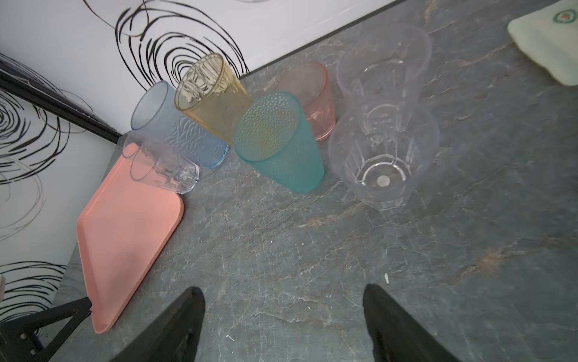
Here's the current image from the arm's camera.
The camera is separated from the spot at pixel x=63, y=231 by five hundred ninety-four millimetres.
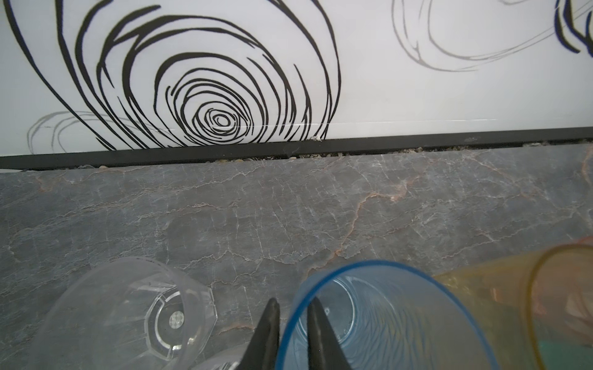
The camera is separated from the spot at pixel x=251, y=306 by two hundred five millimetres.
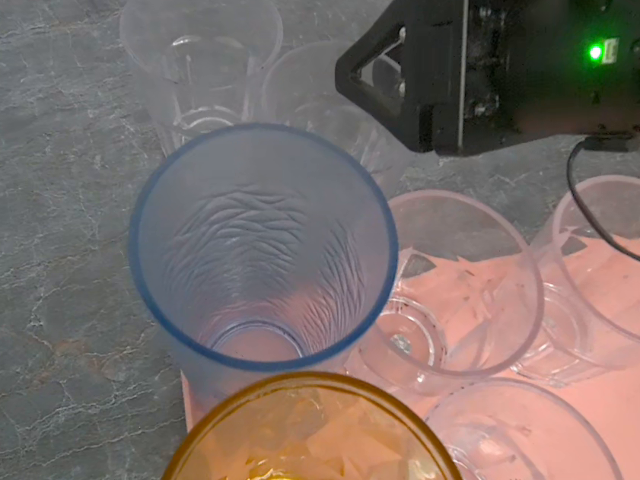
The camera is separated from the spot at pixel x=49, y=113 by three hundred fifty millimetres.
